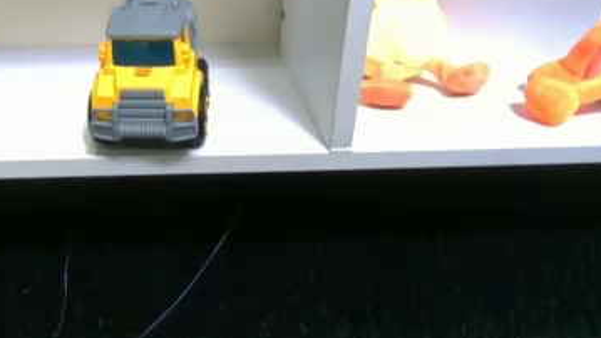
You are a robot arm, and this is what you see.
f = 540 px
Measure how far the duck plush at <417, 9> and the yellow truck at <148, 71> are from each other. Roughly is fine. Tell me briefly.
Close to 18 cm.

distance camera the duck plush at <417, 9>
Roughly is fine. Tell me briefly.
Somewhere near 37 cm.

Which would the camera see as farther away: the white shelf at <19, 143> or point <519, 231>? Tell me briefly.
Point <519, 231> is further.

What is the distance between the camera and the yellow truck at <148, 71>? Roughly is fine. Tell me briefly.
Close to 27 cm.

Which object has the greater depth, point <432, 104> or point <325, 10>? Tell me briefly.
Point <432, 104>.

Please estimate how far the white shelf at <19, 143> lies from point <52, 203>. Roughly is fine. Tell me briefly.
My estimate is 13 cm.

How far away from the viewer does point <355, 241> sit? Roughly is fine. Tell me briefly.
Roughly 41 cm from the viewpoint.

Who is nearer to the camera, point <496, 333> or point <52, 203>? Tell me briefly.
The nearer one is point <496, 333>.

